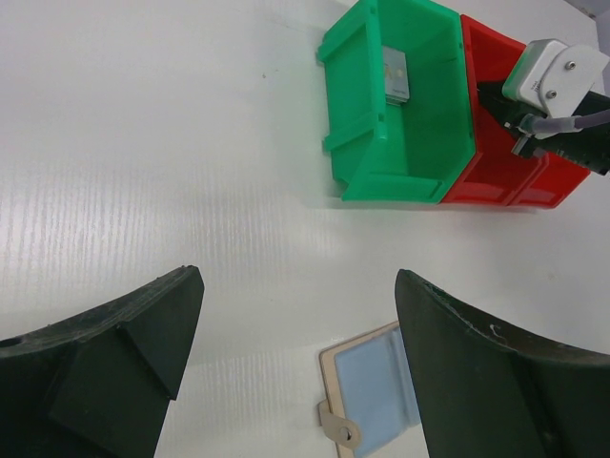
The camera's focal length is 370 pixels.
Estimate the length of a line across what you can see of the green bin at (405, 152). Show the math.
Actual size ≈ 13.2 cm
Edges: (328, 106), (468, 96)
Size in pixels = sqrt((468 - 328)^2 + (106 - 96)^2) = 140 px
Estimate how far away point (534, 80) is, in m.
0.25
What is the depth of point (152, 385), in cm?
10.4
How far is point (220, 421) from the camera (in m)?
0.28
